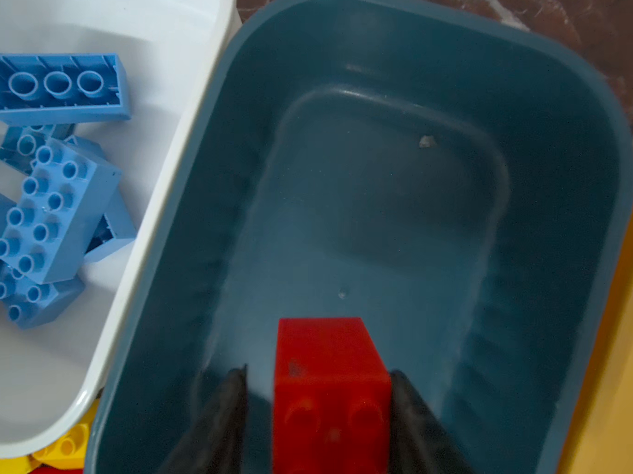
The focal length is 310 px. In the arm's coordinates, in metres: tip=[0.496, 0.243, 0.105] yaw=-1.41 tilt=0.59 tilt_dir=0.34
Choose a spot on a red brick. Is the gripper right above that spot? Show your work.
Red brick: pixel (325, 343)
Going straight down, the gripper lands at: (314, 383)
Gap right in the image ≈ 0.003 m
Gap up in the image ≈ 0.012 m
Image right, in the arm's axes = (cos(yaw), sin(yaw)) = (cos(-1.41), sin(-1.41)) = (0.160, -0.987)
Image up, in the arm's axes = (-sin(yaw), cos(yaw)) = (0.987, 0.160)
Move = gap right × image right + gap up × image up = 0.003 × (0.160, -0.987) + 0.012 × (0.987, 0.160) = (0.012, -0.001) m
Target = tip + move = (0.496, 0.243) + (0.012, -0.001) = (0.508, 0.242) m
Distance to move = √(0.012² + (-0.001)²) = 0.012 m
Lined up (within 0.02 m)? 0.012 < 0.02, so yes
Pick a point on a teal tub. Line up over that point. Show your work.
Teal tub: pixel (552, 70)
Going straight down, the gripper lands at: (314, 383)
Gap right in the image ≈ 0.088 m
Gap up in the image ≈ 0.102 m
Image right, in the arm's axes = (cos(yaw), sin(yaw)) = (cos(-1.41), sin(-1.41)) = (0.160, -0.987)
Image up, in the arm's axes = (-sin(yaw), cos(yaw)) = (0.987, 0.160)
Move = gap right × image right + gap up × image up = 0.088 × (0.160, -0.987) + 0.102 × (0.987, 0.160) = (0.115, -0.071) m
Target = tip + move = (0.496, 0.243) + (0.115, -0.071) = (0.611, 0.172) m
Distance to move = √(0.115² + (-0.071)²) = 0.135 m
Lined up before moving (within 0.02 m)? 0.135 ≥ 0.02, so no
